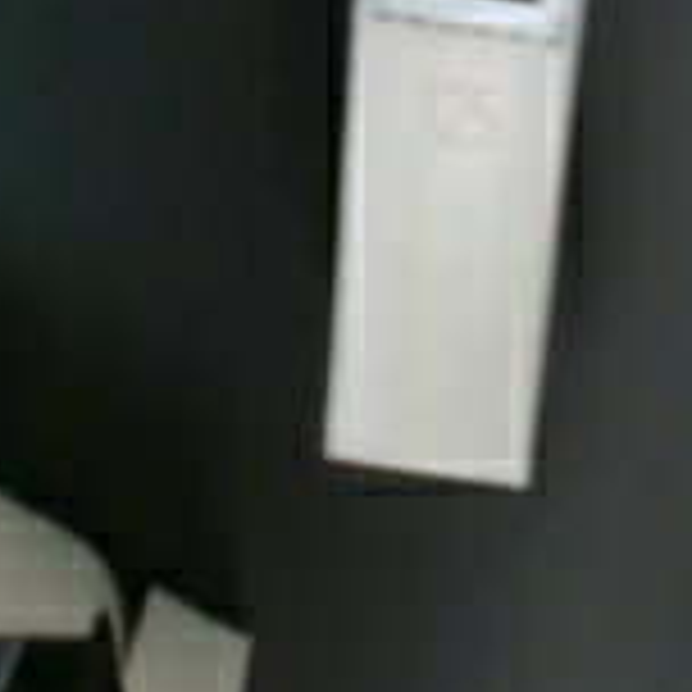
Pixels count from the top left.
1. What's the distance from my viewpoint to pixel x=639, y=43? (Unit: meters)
0.127 m
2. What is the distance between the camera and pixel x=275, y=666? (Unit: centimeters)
14.8 cm
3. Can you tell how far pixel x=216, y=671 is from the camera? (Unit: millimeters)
137 mm
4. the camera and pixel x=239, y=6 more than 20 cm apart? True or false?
False
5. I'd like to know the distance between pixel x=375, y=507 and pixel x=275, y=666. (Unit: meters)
0.028 m
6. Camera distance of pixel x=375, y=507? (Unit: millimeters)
142 mm
